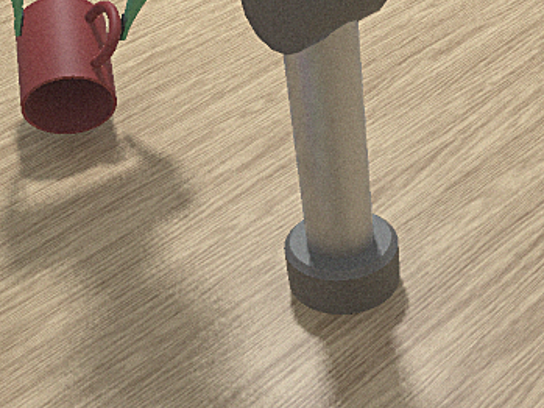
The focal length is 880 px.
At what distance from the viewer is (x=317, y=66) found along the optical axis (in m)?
0.451

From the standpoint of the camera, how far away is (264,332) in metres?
0.535

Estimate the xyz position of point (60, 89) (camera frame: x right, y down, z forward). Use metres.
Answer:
(-0.189, -0.102, 0.771)

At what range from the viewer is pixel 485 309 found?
1.739 feet

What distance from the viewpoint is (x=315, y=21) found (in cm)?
42.0

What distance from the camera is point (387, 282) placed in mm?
533

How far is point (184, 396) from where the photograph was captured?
50.0 centimetres

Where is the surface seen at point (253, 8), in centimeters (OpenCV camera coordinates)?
(-0.9, -10.0, 44.7)

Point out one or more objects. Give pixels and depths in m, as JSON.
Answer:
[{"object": "mug", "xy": [67, 52], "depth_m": 0.699}]

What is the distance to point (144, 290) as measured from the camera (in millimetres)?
578

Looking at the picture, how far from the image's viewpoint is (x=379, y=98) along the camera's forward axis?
74.1 centimetres
